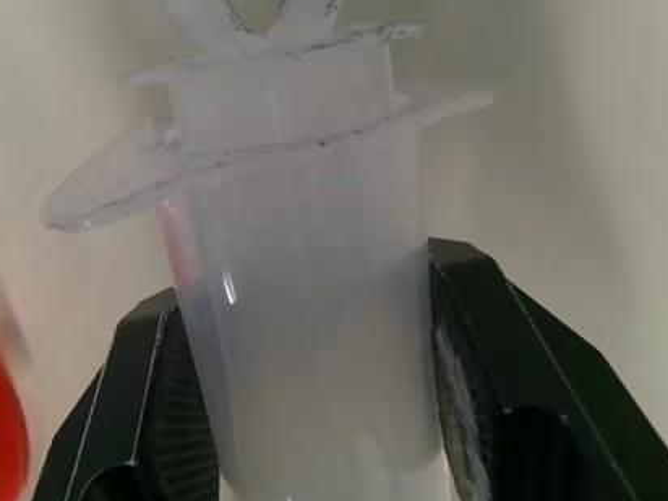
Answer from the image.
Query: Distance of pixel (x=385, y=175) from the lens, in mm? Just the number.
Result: 73
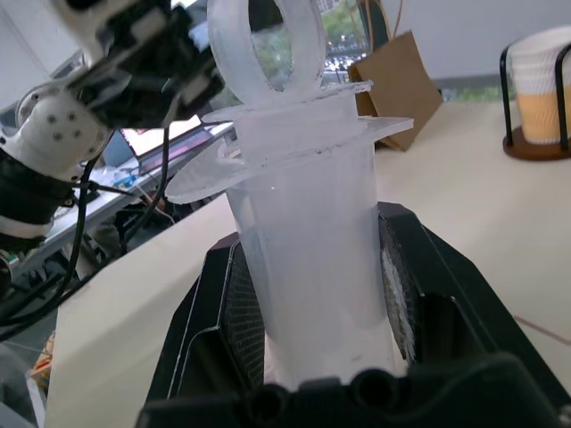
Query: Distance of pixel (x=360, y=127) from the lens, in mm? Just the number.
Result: 76
